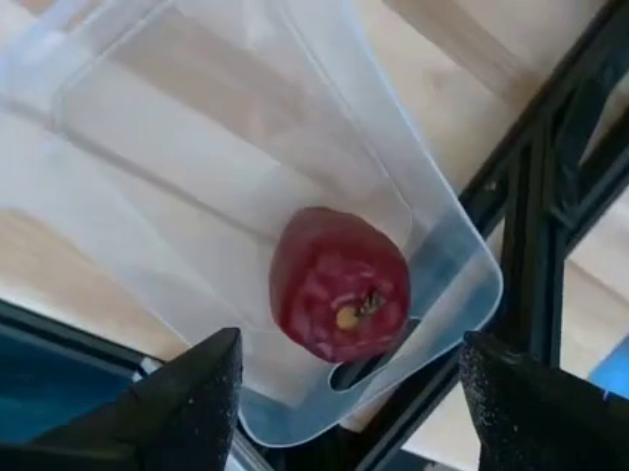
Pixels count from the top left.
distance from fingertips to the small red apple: 8.5 centimetres
